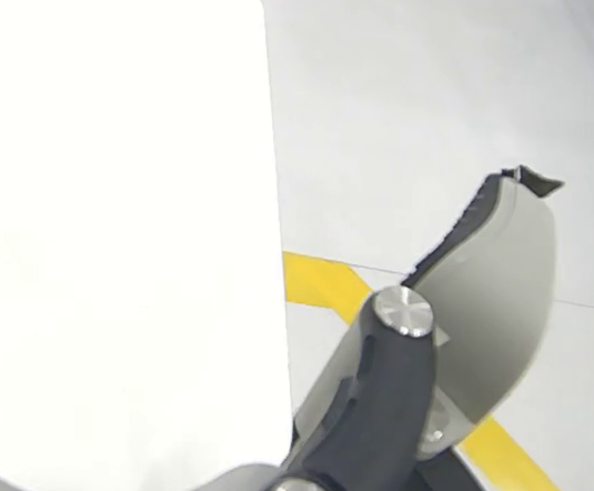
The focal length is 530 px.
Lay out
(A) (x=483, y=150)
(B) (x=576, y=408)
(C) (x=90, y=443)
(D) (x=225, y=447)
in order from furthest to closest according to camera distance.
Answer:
(A) (x=483, y=150) > (B) (x=576, y=408) > (D) (x=225, y=447) > (C) (x=90, y=443)

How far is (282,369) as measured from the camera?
31.1 centimetres

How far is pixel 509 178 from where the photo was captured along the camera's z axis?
106mm

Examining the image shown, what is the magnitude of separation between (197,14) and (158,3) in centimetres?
3.1

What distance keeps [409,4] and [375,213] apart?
2.618ft

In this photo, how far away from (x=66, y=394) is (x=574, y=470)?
1.208 meters

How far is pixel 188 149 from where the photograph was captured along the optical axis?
0.332m

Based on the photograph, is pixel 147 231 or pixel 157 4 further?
pixel 157 4

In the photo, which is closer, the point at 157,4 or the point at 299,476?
the point at 299,476

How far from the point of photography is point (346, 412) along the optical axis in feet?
0.260

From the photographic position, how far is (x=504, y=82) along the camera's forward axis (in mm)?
1710

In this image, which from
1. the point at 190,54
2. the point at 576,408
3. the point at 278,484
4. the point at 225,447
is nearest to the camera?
the point at 278,484

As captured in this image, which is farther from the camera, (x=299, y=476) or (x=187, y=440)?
(x=187, y=440)

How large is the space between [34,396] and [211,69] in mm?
241

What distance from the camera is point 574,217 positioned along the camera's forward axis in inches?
61.84

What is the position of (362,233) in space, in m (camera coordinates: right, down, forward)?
(0.120, -0.022, 1.219)

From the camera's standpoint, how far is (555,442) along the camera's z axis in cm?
124.0

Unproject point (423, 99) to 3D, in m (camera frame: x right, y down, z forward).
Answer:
(0.315, -0.376, 1.506)

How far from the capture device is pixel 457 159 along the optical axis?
1.461m

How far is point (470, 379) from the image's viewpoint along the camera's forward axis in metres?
0.093

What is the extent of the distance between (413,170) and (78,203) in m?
1.161

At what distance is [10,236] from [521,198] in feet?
0.805

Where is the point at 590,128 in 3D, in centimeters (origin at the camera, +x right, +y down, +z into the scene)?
(82.7, -34.1, 179.5)
